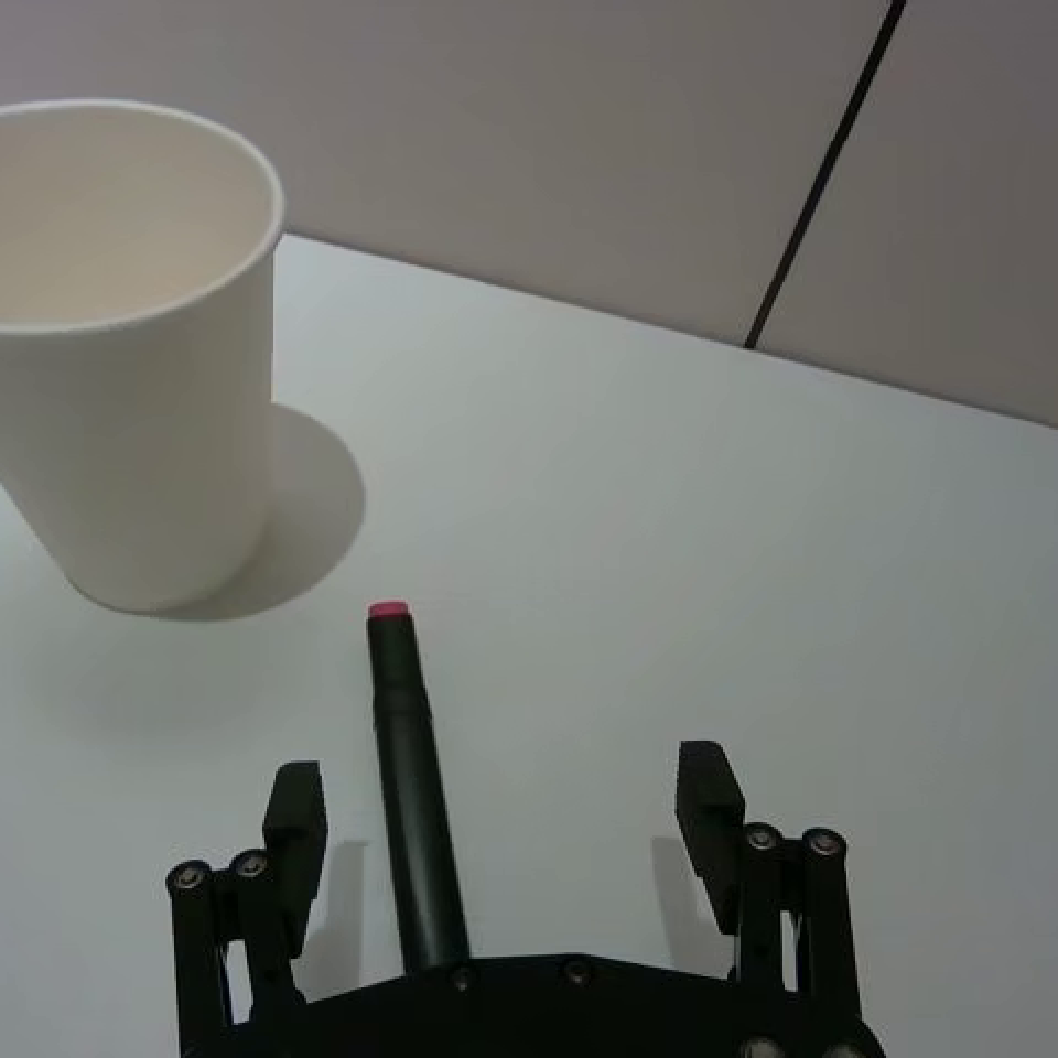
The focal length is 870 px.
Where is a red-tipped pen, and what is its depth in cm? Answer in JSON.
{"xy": [408, 761], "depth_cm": 22.1}
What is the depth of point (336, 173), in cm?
35.0
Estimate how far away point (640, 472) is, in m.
0.31
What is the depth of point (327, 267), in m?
0.36
